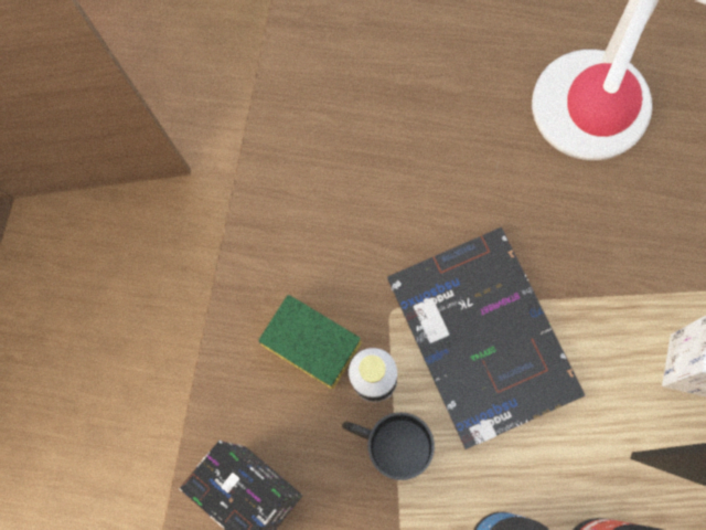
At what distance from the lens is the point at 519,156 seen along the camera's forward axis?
3.769 feet

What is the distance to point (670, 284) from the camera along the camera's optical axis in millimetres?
1097

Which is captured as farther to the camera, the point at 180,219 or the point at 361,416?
the point at 180,219

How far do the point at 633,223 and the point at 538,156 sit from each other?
149 mm

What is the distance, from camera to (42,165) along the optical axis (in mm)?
1720

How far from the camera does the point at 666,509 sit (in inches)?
40.66

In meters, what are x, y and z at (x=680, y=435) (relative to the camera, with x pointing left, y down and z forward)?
(-0.394, 0.205, 1.052)

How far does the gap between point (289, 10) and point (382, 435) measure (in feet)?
1.96

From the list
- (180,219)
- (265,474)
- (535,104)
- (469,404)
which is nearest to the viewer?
(265,474)

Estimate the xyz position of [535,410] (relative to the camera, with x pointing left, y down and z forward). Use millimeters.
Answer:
(-221, 176, 1057)

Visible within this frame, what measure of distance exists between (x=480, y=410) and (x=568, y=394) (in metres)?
0.11

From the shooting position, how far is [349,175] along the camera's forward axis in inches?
45.48

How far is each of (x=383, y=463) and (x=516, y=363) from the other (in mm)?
203

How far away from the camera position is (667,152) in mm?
1139

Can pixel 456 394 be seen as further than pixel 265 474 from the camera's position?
Yes

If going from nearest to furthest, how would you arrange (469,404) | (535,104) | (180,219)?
(469,404) < (535,104) < (180,219)

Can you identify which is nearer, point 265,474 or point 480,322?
point 265,474

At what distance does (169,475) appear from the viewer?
1720 millimetres

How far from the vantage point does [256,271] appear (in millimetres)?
1130

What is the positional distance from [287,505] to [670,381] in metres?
0.47

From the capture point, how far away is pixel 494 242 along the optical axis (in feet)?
3.64

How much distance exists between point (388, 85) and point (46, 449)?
1.06m

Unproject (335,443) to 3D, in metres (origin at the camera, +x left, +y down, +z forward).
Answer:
(0.021, 0.219, 1.072)
